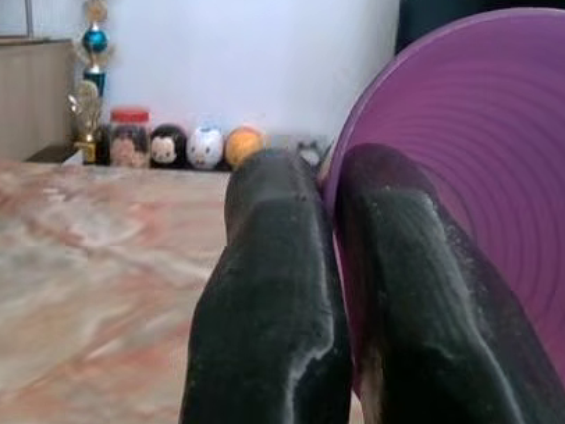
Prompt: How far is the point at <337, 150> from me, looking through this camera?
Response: The depth is 9 cm.

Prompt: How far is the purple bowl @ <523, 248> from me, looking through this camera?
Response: The depth is 14 cm.

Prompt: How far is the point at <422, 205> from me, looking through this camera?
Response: The depth is 7 cm.

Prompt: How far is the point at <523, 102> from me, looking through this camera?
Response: The depth is 12 cm.

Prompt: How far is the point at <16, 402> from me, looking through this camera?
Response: The depth is 36 cm.

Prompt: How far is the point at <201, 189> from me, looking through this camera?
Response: The depth is 82 cm.

